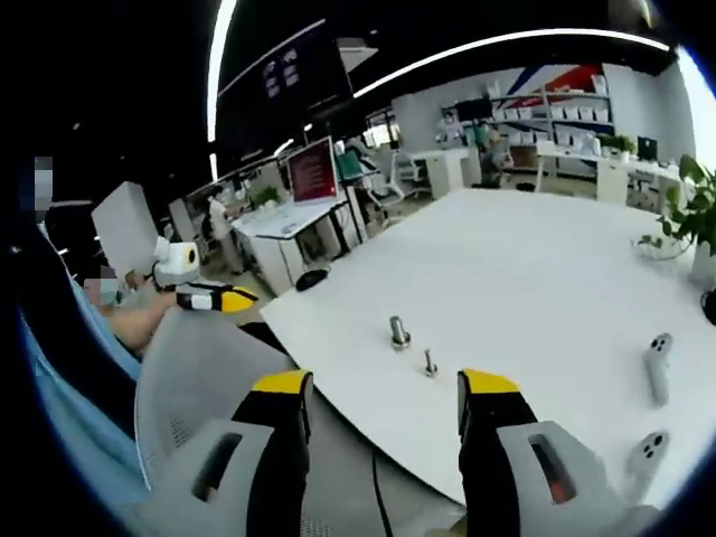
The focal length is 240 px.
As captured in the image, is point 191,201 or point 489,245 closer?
point 489,245

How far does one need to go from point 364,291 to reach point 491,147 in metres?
4.239

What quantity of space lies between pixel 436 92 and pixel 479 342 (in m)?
5.907

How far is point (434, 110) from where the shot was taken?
4.481 meters

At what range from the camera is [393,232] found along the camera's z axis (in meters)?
0.926

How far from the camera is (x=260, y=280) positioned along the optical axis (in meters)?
3.063

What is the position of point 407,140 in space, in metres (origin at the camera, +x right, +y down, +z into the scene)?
(0.818, -3.139, 5.134)

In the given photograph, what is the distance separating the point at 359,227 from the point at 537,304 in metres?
2.218

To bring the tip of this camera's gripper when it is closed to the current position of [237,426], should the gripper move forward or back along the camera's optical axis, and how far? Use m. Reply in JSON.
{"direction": "back", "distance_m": 0.070}

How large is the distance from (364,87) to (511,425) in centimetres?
591.6

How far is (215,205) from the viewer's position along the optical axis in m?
3.089

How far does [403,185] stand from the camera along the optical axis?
149.73 inches

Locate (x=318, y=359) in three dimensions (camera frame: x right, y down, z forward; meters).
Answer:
(-0.113, 0.183, 0.446)

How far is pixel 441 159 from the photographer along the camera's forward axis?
3230 millimetres

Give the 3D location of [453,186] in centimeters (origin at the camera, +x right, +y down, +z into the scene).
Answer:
(124.7, -130.2, 341.8)

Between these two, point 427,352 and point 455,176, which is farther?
point 455,176

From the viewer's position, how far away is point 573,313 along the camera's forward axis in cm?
33.5

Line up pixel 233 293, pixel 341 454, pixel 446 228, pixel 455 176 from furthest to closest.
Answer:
pixel 455 176 → pixel 446 228 → pixel 233 293 → pixel 341 454

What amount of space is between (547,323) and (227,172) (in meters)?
5.928

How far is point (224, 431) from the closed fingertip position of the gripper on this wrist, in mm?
96

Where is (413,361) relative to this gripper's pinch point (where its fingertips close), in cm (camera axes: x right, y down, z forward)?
(5.6, 10.5, 25.6)

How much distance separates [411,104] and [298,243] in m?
4.685

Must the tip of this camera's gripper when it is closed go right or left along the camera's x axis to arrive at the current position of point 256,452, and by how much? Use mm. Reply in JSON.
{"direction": "left", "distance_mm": 46}

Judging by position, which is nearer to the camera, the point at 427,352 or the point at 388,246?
the point at 427,352

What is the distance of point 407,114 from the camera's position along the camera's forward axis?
4.843 meters

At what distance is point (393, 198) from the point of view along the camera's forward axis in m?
3.003

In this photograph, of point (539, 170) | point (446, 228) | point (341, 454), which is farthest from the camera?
point (539, 170)
